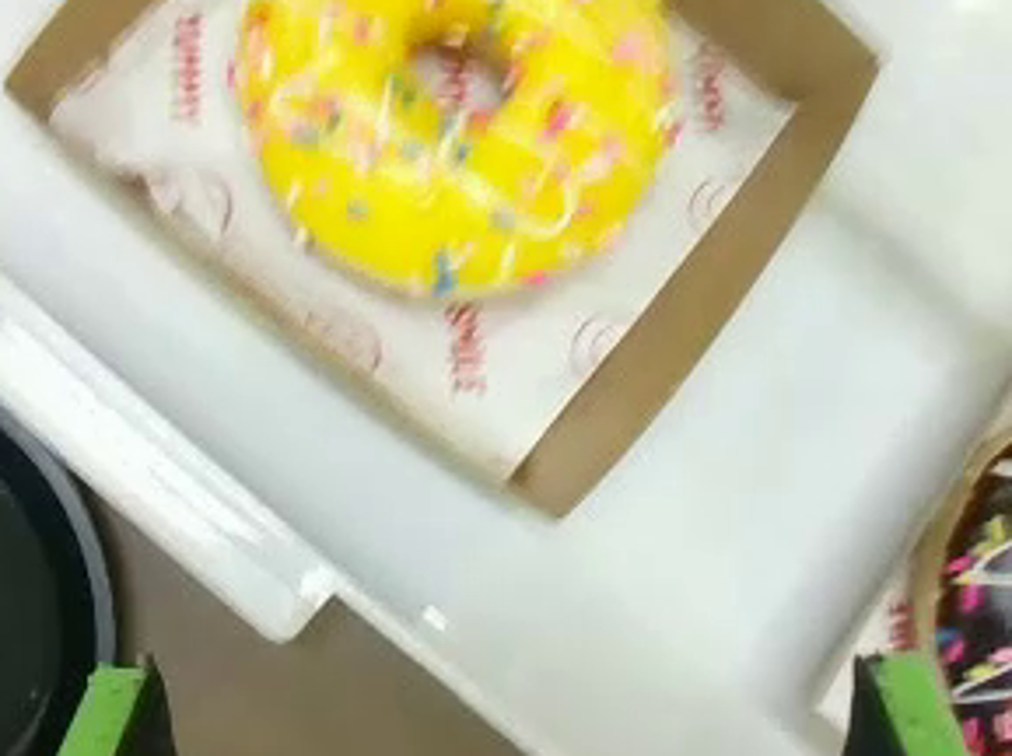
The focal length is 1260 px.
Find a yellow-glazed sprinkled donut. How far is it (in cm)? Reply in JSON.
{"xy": [453, 208], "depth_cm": 24.2}
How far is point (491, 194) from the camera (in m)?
0.244
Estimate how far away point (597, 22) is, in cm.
25.2
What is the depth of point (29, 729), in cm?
24.9
